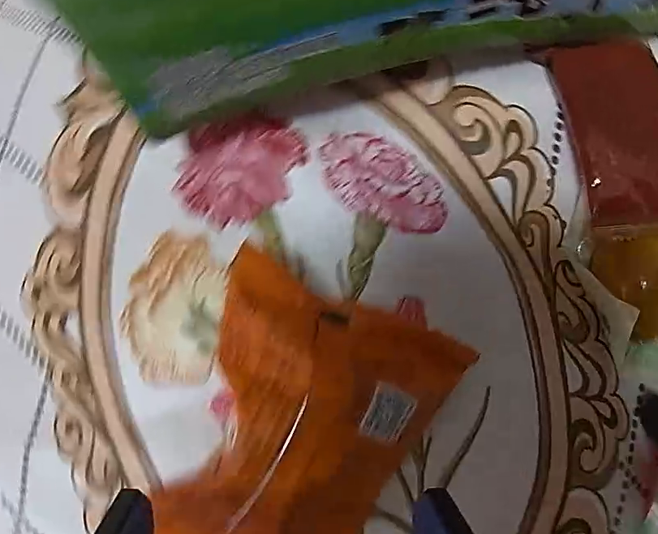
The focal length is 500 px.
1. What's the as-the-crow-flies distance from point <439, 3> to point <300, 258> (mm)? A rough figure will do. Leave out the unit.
101
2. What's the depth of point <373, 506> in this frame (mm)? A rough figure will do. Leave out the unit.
160
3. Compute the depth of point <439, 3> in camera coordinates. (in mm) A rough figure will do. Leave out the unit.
139
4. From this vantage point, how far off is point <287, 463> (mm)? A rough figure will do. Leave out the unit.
162
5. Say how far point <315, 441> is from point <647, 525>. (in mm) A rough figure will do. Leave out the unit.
139
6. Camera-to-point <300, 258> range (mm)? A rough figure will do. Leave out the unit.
179
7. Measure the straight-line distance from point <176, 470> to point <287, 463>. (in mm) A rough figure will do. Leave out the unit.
42
